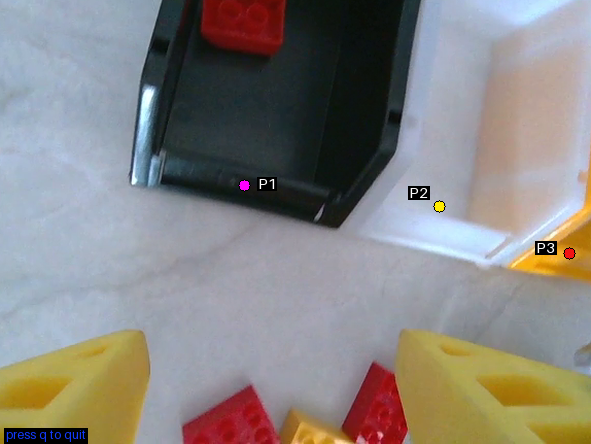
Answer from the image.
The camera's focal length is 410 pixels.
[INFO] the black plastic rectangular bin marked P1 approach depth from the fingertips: 0.128 m
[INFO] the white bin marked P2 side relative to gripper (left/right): right
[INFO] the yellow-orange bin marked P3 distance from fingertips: 0.258 m
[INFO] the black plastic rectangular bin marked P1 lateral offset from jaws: 0.013 m to the left
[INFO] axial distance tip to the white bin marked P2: 0.187 m
